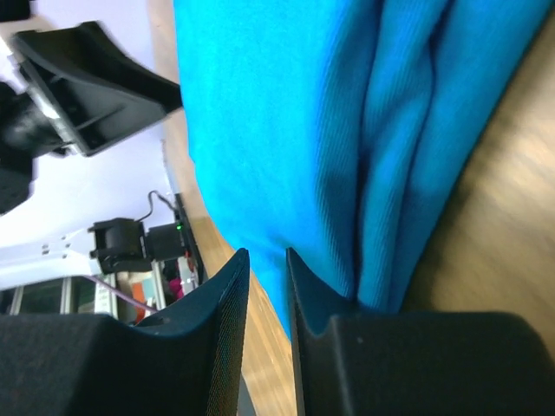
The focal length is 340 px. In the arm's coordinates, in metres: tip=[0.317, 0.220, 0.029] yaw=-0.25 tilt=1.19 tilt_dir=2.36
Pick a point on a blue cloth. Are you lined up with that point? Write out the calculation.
Blue cloth: at (338, 113)
Spot straight below the gripper: (278, 252)
Gap right in the picture ≈ 0.051 m
Gap up in the picture ≈ 0.065 m
Picture right, in the arm's axes = (cos(yaw), sin(yaw)) = (cos(-0.25), sin(-0.25)) = (0.969, -0.247)
Picture up, in the arm's axes = (-sin(yaw), cos(yaw)) = (0.247, 0.969)
Move = gap right × picture right + gap up × picture up = 0.051 × (0.969, -0.247) + 0.065 × (0.247, 0.969) = (0.065, 0.050) m
New position = tip + move = (0.317, 0.220) + (0.065, 0.050) = (0.382, 0.270) m
Length of the move = √(0.065² + 0.050²) = 0.082 m
Lined up (within 0.02 m)? 0.082 ≥ 0.02, so no
